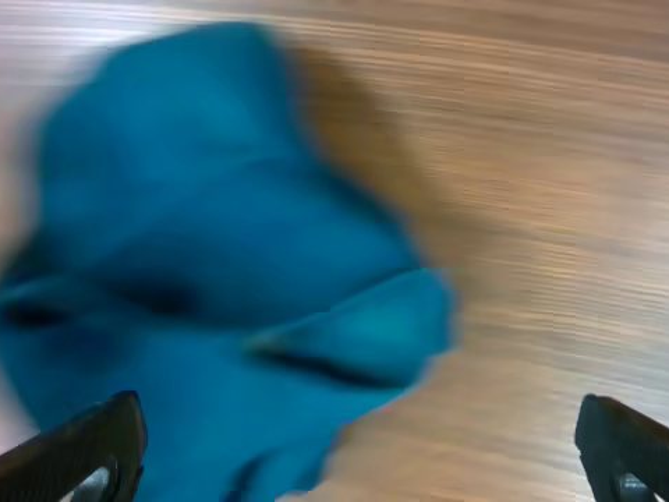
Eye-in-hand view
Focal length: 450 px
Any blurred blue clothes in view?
yes
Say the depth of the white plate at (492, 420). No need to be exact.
not in this picture
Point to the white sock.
not in frame
